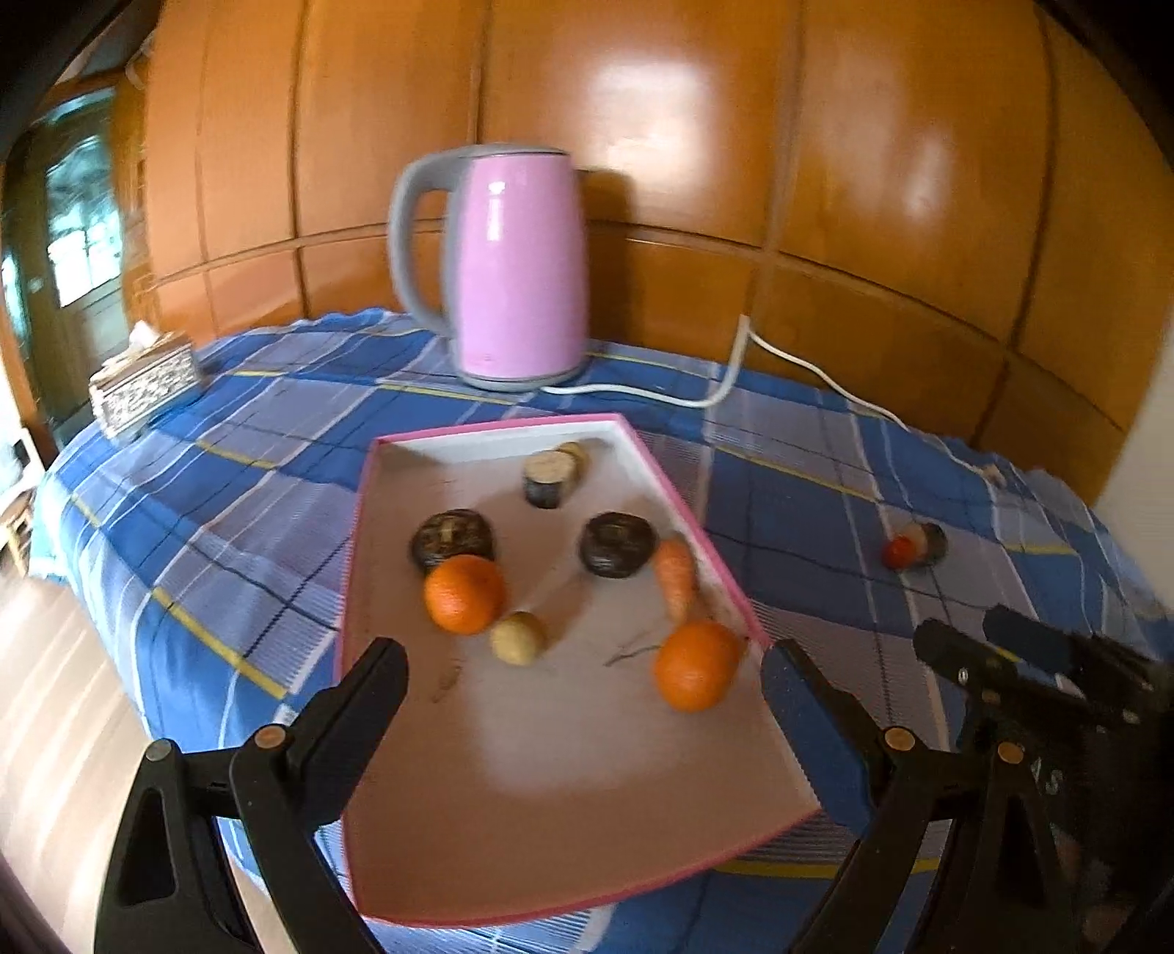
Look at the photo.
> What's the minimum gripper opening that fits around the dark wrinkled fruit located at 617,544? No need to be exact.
~4 cm
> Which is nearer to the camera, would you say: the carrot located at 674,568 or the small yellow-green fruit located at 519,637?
the small yellow-green fruit
